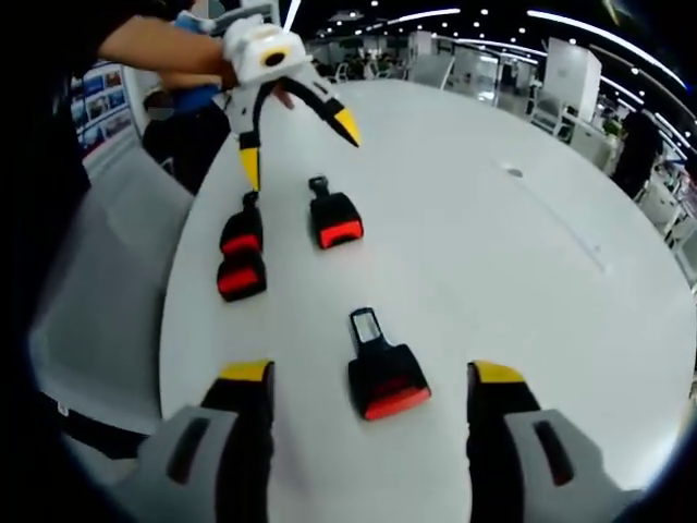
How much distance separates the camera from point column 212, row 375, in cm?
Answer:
about 16.5 centimeters
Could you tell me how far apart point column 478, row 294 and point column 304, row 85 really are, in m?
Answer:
about 0.296 meters
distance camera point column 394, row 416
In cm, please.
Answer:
about 14.3 centimeters
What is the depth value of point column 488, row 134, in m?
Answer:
about 0.493 meters
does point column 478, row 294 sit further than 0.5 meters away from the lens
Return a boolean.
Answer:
false
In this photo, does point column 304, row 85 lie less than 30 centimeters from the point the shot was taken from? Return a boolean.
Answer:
true
